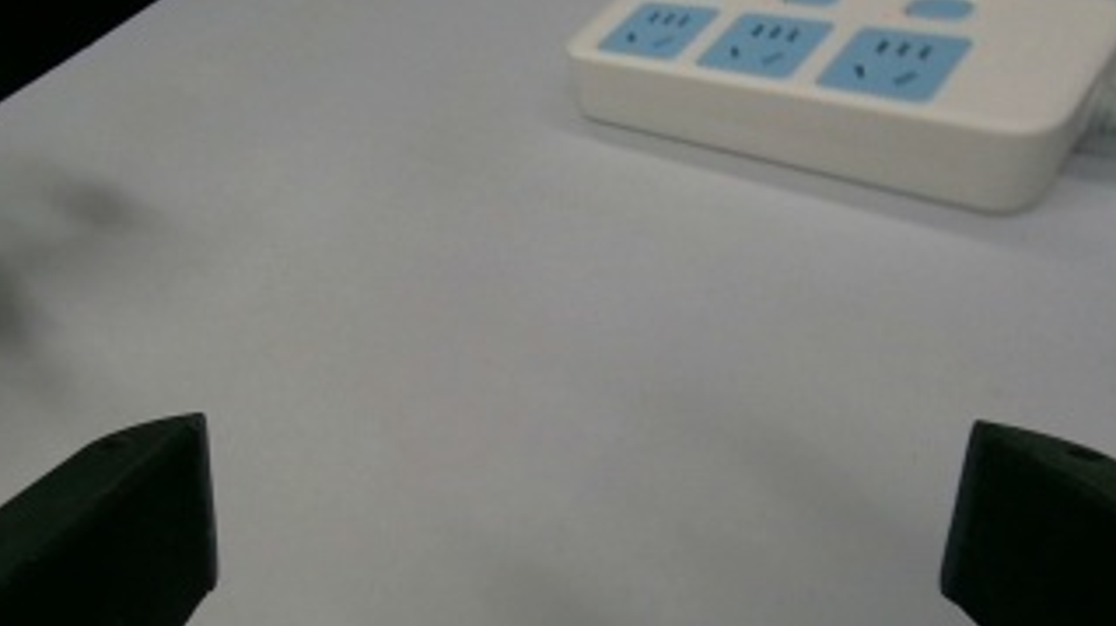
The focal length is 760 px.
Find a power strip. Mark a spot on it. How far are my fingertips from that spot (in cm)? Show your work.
Where the fingertips would meet: at (559, 425), depth ≈ 11.2 cm
Power strip: at (904, 85), depth ≈ 21.8 cm
Forward = object depth - fingertip depth = 21.8 - 11.2 = 10.6 cm
Right of the fingertips ≈ 10.8 cm
Down from the fingertips ≈ -9.2 cm
Total distance = √(forward² + right² + down²) = √(10.6² + 10.8² + (-9.2)²) = 17.7 cm
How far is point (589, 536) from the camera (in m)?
0.193
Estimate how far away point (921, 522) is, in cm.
17.1
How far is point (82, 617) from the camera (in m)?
0.068
